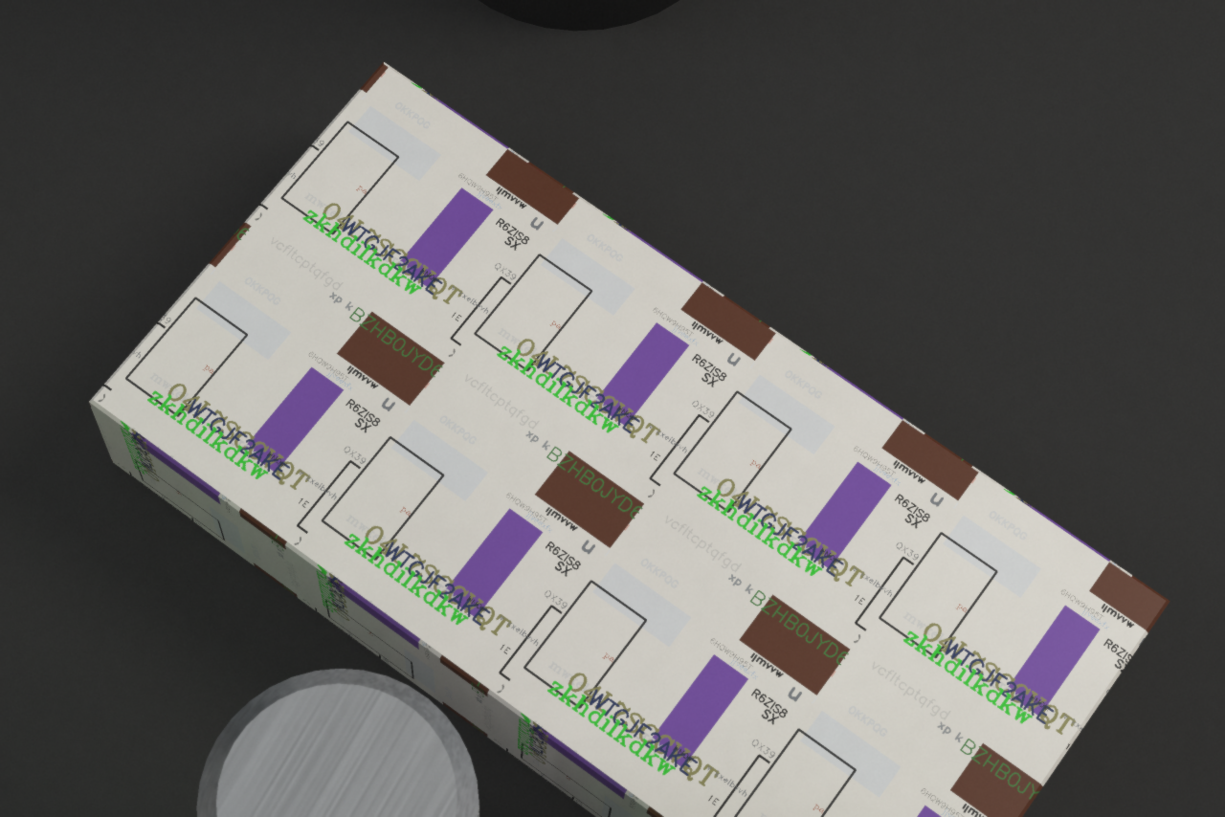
The Euclidean distance from the box at [608, 498] to the surface at [473, 579] measures four centimetres.
In the real scene, the surface at [192, 580] and the surface at [349, 285] are separated by eight centimetres, point to point.
Comparing how far the surface at [1209, 72] and the surface at [1116, 641] are from the camera, the farther is the surface at [1209, 72].
The depth at the box at [608, 498] is sixty-three centimetres.
The direct distance between the surface at [1209, 72] and the surface at [580, 518] works out to twenty-two centimetres.
Between the surface at [907, 709] and the surface at [1116, 641], the distance is five centimetres.
